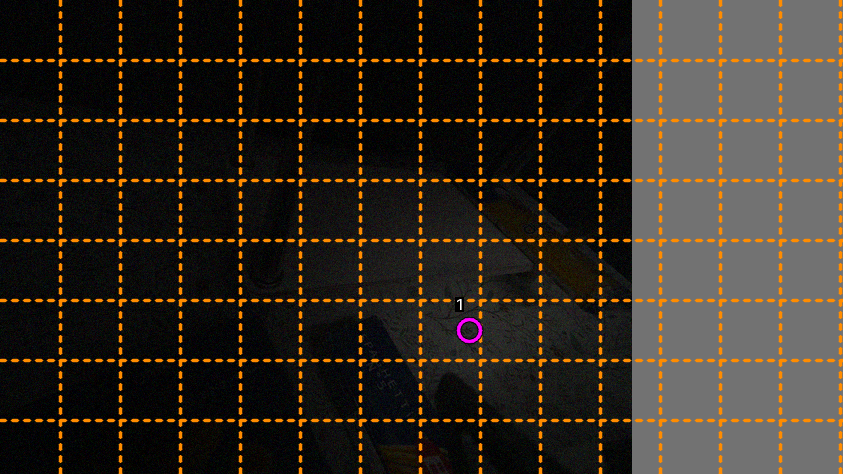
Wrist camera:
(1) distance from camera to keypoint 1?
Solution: 13 inches
